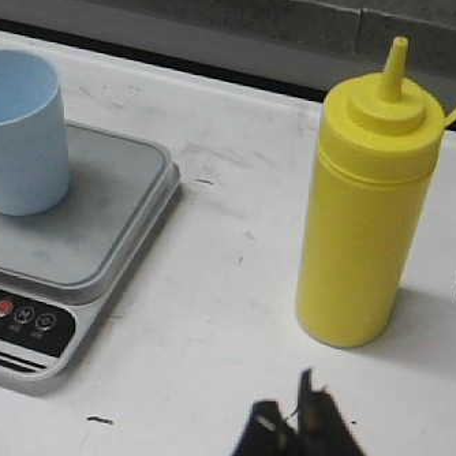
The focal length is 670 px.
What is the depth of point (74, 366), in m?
0.412
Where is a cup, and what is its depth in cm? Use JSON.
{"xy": [2, 133], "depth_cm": 37.4}
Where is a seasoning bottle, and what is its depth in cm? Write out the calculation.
Position in the image: (369, 220)
Opposite edges: (323, 110), (437, 162)
Size in the image = sqrt((437 - 323)^2 + (162 - 110)^2) = 125 px
True size ≈ 6.2 cm
Depth = focal length * true size / size in the image = 670 * 6.2 / 125 = 33.2 cm
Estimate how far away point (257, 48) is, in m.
0.592
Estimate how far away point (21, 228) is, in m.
0.433
